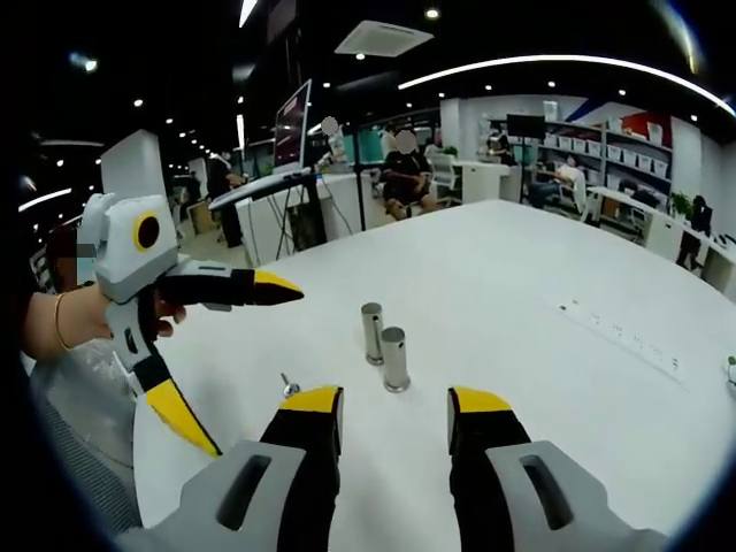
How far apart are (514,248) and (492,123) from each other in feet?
18.602

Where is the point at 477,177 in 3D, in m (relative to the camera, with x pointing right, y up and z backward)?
(1.278, 1.401, -2.921)

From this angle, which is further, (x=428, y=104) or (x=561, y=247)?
(x=428, y=104)

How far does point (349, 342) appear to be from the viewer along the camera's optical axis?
274 mm

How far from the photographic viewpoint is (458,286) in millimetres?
356

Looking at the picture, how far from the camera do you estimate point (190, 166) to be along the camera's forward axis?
360.0 centimetres

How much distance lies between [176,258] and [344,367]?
0.197 m

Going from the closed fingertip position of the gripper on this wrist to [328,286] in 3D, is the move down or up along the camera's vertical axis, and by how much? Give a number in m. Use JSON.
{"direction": "up", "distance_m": 0.053}

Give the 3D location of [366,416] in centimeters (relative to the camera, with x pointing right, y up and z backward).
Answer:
(-1.5, -11.8, -18.9)

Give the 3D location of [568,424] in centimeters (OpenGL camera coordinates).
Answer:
(16.5, -12.8, -14.1)

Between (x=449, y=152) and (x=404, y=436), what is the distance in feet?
14.441

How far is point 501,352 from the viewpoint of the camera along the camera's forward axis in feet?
0.769

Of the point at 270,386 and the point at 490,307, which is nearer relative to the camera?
the point at 270,386

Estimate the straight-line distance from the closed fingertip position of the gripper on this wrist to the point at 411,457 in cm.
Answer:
8.0

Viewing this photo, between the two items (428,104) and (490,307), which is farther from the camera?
(428,104)

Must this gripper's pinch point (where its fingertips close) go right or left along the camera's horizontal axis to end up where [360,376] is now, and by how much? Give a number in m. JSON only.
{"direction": "left", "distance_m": 0.027}

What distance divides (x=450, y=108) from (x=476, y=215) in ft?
19.195

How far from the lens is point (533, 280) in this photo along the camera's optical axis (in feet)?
1.155

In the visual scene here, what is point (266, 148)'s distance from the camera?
4047 mm

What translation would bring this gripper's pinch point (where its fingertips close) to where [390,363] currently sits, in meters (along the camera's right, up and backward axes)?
(0.002, -0.006, -0.066)

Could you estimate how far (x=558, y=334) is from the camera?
9.48 inches

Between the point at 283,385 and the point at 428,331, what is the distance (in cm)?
17.3

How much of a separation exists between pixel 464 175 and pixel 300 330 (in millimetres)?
3399

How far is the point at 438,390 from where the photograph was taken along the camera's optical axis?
206 mm

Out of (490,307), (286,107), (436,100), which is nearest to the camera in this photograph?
(490,307)

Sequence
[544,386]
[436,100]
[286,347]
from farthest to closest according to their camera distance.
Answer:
[436,100] > [286,347] > [544,386]

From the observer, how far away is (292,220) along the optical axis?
1.886m
